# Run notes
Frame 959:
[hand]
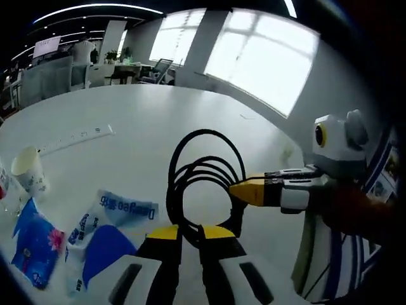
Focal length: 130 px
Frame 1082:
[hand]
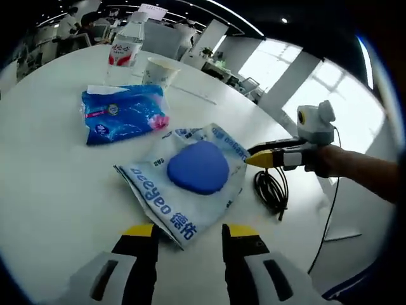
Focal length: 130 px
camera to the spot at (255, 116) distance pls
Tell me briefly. About 20.1 in from the camera.
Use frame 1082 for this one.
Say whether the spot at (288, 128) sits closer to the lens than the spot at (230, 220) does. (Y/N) N
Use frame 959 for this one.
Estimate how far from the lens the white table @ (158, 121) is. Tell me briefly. Estimated at 16.6 in.
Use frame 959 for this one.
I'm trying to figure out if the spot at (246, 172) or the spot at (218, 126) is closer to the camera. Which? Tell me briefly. Should be the spot at (246, 172).
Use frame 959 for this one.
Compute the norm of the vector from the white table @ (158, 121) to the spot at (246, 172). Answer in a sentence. I get 12.5 in.
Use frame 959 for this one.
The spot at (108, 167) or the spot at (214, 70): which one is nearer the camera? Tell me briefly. The spot at (108, 167), it seems.
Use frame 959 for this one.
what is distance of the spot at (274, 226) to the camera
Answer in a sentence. The camera is 9.8 in from the spot at (274, 226).
